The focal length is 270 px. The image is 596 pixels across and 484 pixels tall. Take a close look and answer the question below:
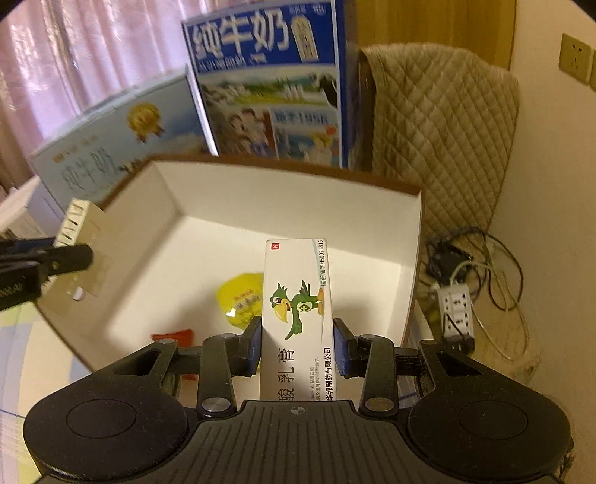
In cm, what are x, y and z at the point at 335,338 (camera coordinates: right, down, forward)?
(1.8, 3.8, 12.6)

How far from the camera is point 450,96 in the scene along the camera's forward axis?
1.327 feet

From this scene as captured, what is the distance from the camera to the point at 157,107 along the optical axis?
29.4 cm

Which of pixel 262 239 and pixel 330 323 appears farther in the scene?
pixel 262 239

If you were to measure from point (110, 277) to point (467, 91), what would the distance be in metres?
0.692

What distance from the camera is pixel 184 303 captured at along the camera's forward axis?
31.2 cm

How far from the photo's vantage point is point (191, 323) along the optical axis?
11.60 inches

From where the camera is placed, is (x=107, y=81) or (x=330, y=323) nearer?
(x=330, y=323)

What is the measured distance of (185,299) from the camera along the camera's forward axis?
1.034 ft

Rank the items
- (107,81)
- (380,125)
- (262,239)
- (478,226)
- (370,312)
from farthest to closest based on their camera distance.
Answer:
(107,81)
(478,226)
(380,125)
(262,239)
(370,312)

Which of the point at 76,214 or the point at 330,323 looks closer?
the point at 330,323

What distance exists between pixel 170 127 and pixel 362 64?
302 millimetres

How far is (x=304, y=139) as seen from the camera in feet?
1.206

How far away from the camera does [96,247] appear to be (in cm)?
17.1

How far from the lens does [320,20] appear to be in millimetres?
225

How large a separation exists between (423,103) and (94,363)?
589 mm

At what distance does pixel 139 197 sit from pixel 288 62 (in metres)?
0.260

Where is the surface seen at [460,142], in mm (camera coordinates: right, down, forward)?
(346, -245, 485)

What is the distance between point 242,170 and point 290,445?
282 mm

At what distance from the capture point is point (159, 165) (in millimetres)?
331

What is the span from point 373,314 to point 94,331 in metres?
0.348

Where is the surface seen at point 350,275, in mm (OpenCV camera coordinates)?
(59, 20, 312)

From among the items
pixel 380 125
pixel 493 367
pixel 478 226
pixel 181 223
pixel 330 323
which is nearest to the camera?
pixel 330 323
